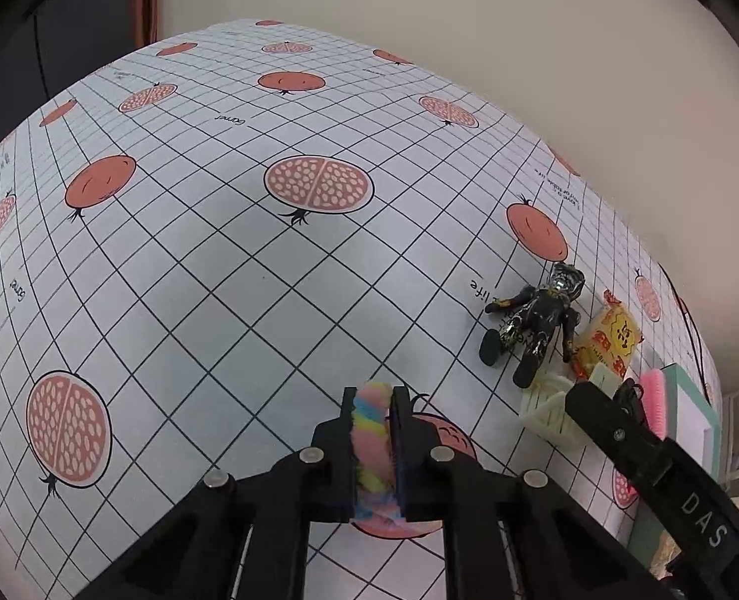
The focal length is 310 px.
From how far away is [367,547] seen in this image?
10.2 centimetres

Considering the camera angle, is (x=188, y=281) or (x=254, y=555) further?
(x=188, y=281)

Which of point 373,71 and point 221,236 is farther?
point 373,71

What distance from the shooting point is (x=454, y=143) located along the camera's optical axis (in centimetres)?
25.9

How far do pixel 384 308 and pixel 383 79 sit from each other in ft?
1.027

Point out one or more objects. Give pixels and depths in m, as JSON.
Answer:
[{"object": "rainbow scrunchie", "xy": [371, 439], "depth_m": 0.092}]

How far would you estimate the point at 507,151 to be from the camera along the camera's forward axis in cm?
28.6

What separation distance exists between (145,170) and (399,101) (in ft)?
0.833

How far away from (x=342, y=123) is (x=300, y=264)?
0.502 ft

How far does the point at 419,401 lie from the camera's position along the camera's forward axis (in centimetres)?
14.0

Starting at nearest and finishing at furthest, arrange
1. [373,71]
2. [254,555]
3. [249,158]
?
[254,555]
[249,158]
[373,71]

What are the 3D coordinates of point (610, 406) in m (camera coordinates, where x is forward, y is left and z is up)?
(0.095, -0.103, -0.043)

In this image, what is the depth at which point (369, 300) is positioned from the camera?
159 mm

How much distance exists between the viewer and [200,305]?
0.136m

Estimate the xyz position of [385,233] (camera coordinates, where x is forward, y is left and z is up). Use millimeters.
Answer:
(183, -10, 40)

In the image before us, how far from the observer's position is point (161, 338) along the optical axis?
12.3cm

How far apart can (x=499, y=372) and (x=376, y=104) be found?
0.267 metres

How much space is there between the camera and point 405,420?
93mm
